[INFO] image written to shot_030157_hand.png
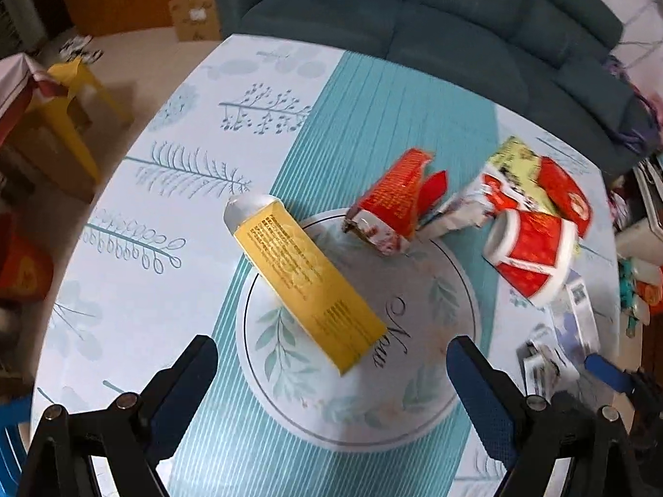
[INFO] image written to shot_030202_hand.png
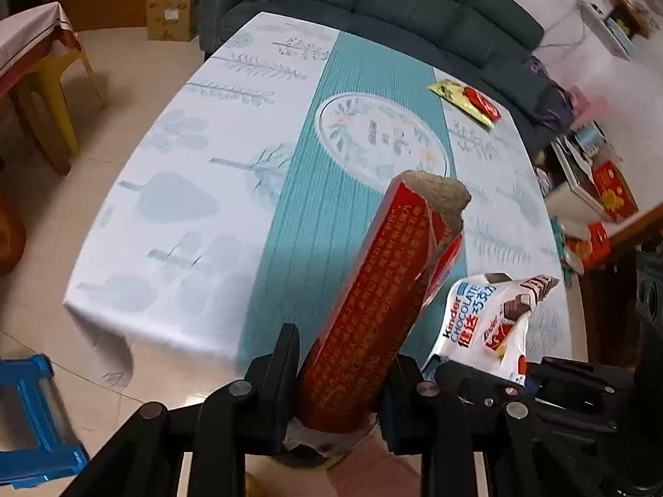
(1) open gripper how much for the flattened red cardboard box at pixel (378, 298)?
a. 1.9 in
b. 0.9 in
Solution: b
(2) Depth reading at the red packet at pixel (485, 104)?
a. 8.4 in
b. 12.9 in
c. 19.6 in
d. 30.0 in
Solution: c
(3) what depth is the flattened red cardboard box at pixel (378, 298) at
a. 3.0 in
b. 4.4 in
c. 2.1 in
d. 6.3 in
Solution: a
